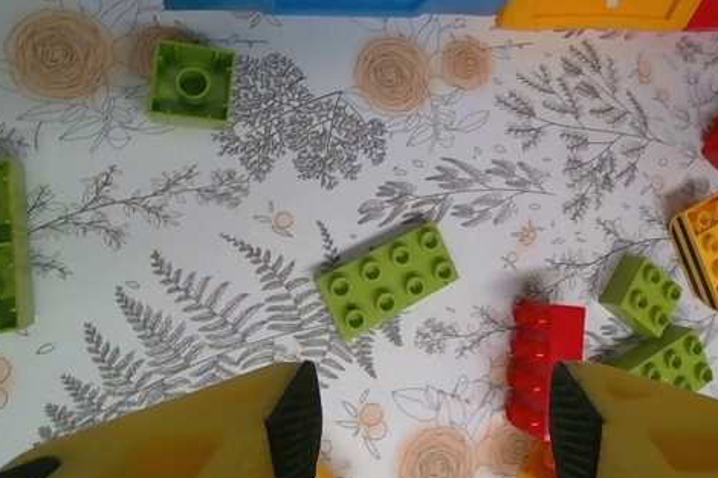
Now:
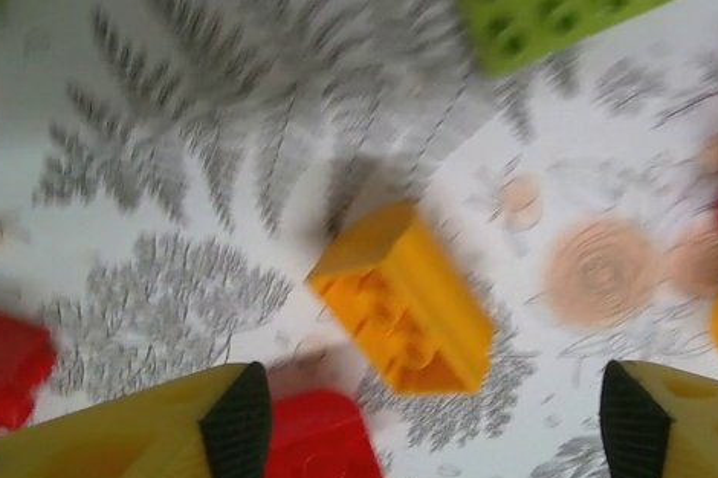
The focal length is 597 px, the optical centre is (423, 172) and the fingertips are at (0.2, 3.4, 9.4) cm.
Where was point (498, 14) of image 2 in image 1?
[347, 301]
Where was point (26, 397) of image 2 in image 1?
out of view
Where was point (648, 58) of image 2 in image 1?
[445, 315]
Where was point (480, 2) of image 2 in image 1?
[335, 295]
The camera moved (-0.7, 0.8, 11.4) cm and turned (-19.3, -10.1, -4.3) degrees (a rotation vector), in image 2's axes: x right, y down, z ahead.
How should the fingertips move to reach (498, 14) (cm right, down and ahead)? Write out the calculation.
Same point in image 1: (347, 301)
Lens distortion: small
With the camera's turn undone = (347, 301) rotated by (19.3, 10.1, 4.3) degrees = (452, 95)
Shift in y = 95 − 14 = 81 px
Pixels from centre = 95 − 172 = -77 px
Depth = (focal length × move down − pixels from centre × move ahead) / shift = (597 × 0.8 − (-77) × 11.4) / 81 = (477.6 − (-877.8)) / 81 = 1355.4 / 81 = 16.7 cm
Right of the camera = (x − centre x) × depth / focal length = (498 − 423) × 16.7 / 597 = 2.1 cm
Down from the camera = (y − centre y) × depth / focal length = (14 − 172) × 16.7 / 597 = -4.4 cm
From the fingertips = (right, down, depth) − fingertips = (2.1, -4.4, 16.7) − (0.2, 3.4, 9.4) = (1.9, -7.8, 7.3) cm
Is that point where the fingertips would close? no
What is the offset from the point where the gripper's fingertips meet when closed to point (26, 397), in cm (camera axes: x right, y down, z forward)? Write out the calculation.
Same point in image 1: out of view, so can't triangulate
Depth ≈ 15.3 cm
Right of the camera ≈ -10.3 cm
Down from the camera ≈ 5.9 cm
From the fingertips = (right, down, depth) − fingertips = (-10.3, 5.9, 15.3) − (0.2, 3.4, 9.4) = (-10.5, 2.5, 5.9) cm
Is that point where the fingertips would close? no
